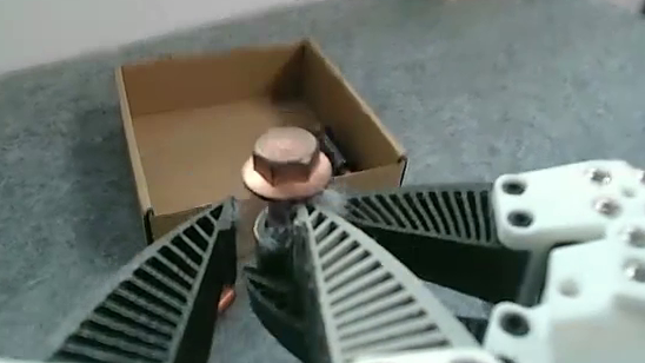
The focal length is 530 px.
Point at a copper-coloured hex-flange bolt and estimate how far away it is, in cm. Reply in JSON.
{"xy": [287, 167], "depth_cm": 11.4}
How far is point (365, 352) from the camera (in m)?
0.08
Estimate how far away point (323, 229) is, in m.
0.11
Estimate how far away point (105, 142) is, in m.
0.39
